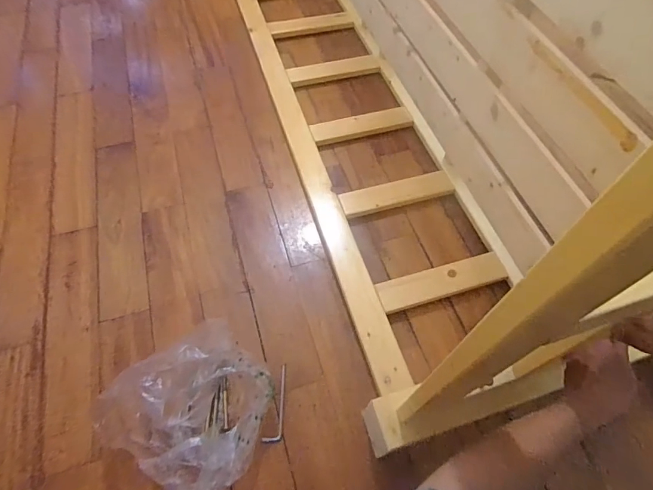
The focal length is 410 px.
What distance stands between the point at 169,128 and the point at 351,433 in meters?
0.776

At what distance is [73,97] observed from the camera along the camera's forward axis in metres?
1.026

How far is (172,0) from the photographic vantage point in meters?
1.249

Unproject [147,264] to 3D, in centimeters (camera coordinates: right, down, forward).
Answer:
(-34.4, 3.6, 79.2)

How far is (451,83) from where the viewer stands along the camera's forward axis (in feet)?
2.599

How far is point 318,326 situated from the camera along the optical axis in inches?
29.16

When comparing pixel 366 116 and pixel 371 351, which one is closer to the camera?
pixel 371 351

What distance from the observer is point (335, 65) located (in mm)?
1087

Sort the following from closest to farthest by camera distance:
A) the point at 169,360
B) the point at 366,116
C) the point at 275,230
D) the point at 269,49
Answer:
the point at 169,360 < the point at 275,230 < the point at 366,116 < the point at 269,49

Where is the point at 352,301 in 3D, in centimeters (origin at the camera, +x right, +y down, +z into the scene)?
(4.7, 10.3, 74.8)

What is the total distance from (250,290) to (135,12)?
3.221 ft

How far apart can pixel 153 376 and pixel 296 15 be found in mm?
1078

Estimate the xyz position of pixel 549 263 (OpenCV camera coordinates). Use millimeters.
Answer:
(106, 9, 193)

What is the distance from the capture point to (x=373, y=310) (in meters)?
0.733

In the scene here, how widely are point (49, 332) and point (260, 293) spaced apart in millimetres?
365

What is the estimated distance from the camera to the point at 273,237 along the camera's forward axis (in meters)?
0.829

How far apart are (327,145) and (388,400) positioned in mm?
589

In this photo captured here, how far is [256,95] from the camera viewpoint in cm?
101.8

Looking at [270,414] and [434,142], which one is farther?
[434,142]

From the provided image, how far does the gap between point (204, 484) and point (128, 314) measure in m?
0.322

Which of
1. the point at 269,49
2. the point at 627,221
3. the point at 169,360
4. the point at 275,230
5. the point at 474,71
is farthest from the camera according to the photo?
the point at 269,49

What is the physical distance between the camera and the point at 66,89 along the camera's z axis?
1.045m

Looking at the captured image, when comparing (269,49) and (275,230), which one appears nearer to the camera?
(275,230)
